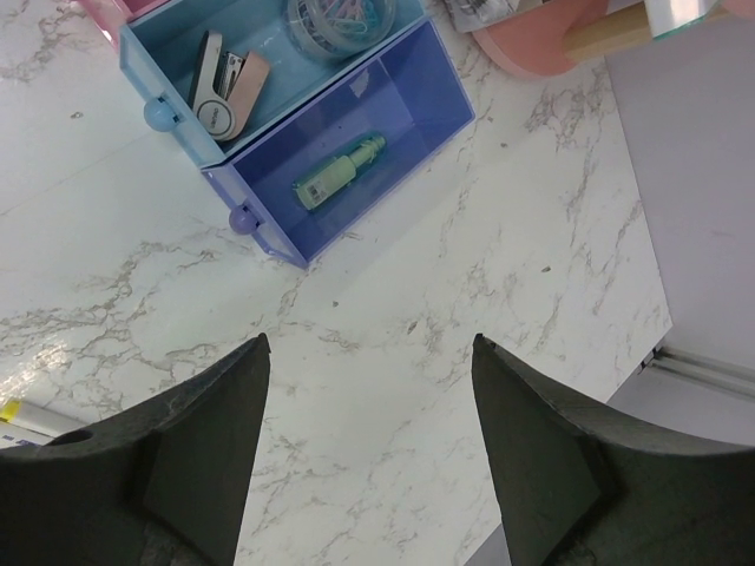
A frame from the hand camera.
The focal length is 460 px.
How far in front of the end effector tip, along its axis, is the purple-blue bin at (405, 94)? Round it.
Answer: Something like 11 inches.
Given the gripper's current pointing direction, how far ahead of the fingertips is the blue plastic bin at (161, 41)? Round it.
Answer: Around 8 inches forward.
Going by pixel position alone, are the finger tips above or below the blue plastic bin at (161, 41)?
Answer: In the picture, the finger tips are below the blue plastic bin at (161, 41).
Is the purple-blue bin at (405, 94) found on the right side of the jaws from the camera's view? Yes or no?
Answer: Yes.
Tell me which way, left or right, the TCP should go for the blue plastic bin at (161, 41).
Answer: The answer is left.
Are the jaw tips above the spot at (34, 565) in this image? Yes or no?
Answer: Yes.
